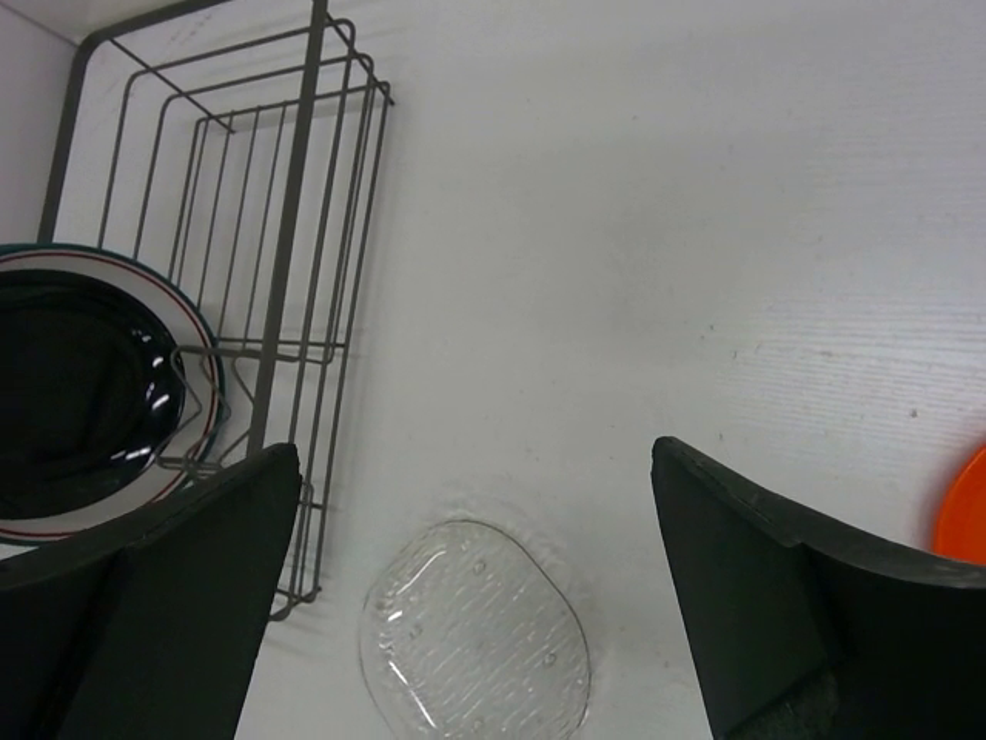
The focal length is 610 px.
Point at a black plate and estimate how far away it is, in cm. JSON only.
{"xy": [94, 392], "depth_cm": 42.3}
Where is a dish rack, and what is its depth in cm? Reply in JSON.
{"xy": [221, 145], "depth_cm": 53.2}
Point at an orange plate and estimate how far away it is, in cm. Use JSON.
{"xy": [960, 531], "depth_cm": 25.7}
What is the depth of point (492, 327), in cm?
38.6
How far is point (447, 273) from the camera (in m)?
0.406
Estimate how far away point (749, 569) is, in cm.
9.2
